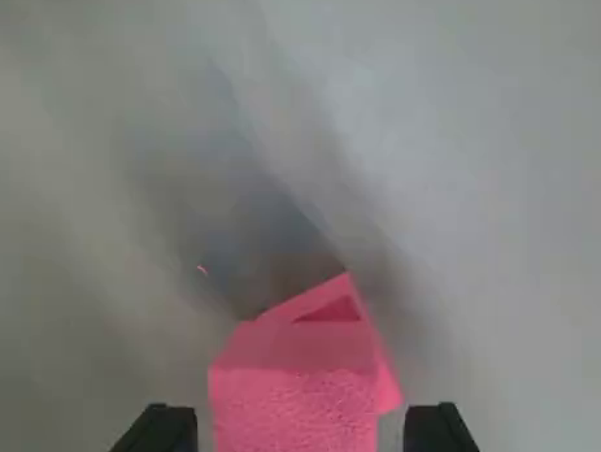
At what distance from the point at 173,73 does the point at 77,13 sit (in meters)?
0.061

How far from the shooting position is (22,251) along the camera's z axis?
0.307 meters

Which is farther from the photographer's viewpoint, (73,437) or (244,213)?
(73,437)

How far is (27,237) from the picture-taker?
306 millimetres

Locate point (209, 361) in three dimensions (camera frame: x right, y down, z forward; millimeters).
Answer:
(-55, 82, 304)

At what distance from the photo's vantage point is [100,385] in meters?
0.311

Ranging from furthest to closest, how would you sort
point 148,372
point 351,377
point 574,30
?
point 148,372, point 574,30, point 351,377

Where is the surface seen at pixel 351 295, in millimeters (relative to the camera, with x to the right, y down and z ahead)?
(27, 37, 266)

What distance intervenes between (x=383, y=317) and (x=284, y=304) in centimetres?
5.9

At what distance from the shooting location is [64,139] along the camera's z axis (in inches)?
11.74

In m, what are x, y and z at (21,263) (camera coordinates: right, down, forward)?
(-0.165, 0.022, 0.307)

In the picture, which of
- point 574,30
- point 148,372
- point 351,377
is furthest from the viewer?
point 148,372

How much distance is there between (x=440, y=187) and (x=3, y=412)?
0.301m

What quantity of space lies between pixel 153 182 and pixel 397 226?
0.142m

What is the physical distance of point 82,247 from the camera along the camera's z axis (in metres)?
0.303

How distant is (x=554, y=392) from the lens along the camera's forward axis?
287 millimetres

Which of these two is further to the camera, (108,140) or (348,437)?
(108,140)

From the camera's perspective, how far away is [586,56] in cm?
26.9

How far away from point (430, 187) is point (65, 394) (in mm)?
254

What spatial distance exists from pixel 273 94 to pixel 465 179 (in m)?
0.118

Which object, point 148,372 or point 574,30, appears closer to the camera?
point 574,30

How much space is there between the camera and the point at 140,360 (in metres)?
0.307

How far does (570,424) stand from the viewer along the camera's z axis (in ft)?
0.945
